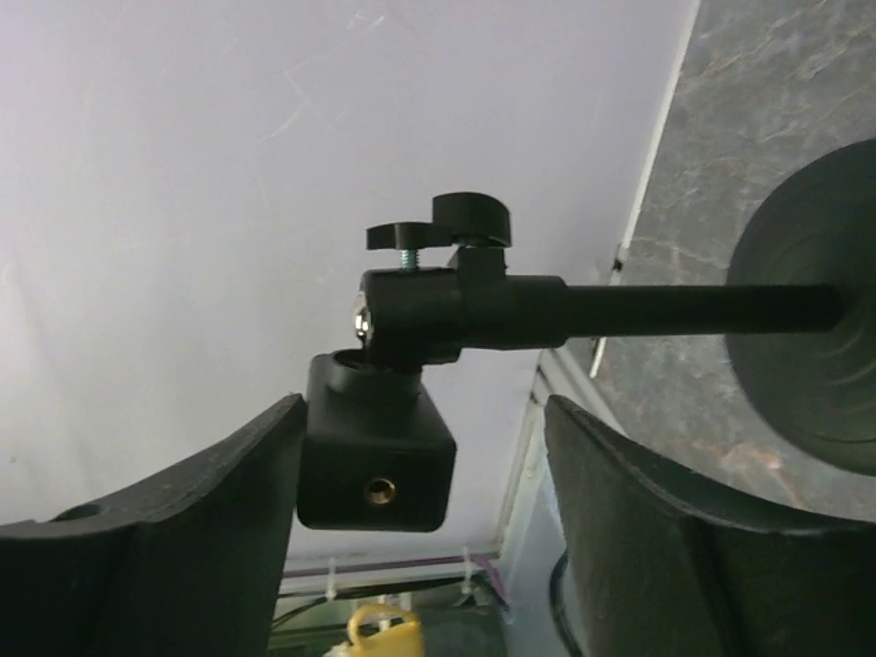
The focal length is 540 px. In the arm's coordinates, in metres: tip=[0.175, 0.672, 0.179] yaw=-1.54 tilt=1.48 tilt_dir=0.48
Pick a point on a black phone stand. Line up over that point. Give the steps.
Black phone stand: pixel (377, 466)
Where the gripper would land: (428, 404)
Gap right in the image: about 0.023 m (measured in the arm's xy plane; from this camera angle, the point appears left of the landing spot)
Gap up in the image: about -0.017 m
Image right, in the arm's axes = (cos(yaw), sin(yaw)) = (cos(-1.54), sin(-1.54)) = (0.031, -1.000)
Image up, in the arm's axes = (-sin(yaw), cos(yaw)) = (1.000, 0.031)
Move = gap right * image right + gap up * image up = 0.023 * (0.031, -1.000) + (-0.017) * (1.000, 0.031) = (-0.016, -0.024) m
New position = tip + move = (0.175, 0.672) + (-0.016, -0.024) = (0.159, 0.648) m
Length of the move = sqrt((-0.016)^2 + (-0.024)^2) = 0.029 m
Already lined up (within 0.02 m)? 0.029 >= 0.02, so no
